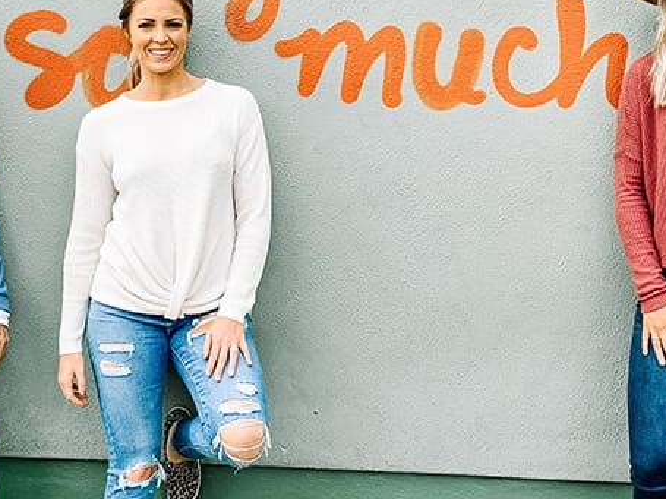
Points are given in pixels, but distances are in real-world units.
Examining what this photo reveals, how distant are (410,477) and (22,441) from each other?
4.30ft

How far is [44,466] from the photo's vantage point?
133 inches

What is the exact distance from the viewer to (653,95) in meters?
2.87

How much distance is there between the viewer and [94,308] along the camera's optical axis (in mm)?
2944

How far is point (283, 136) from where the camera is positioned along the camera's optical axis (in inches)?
125

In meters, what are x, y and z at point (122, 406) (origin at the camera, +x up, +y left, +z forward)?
(-0.46, 0.62, 2.91)

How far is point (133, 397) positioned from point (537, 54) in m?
1.63

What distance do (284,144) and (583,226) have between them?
99cm

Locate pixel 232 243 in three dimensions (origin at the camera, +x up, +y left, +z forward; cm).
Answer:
(2, 30, 295)

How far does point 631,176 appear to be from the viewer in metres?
2.94

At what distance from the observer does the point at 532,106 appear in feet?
10.3

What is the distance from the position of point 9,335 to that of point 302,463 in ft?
3.48

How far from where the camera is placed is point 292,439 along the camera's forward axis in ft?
10.8

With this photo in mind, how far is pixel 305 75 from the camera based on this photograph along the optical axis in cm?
316

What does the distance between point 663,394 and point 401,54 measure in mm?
1296

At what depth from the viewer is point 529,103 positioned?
314 centimetres

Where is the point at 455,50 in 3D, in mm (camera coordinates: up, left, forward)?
(633, -391, 3135)

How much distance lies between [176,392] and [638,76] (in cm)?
176
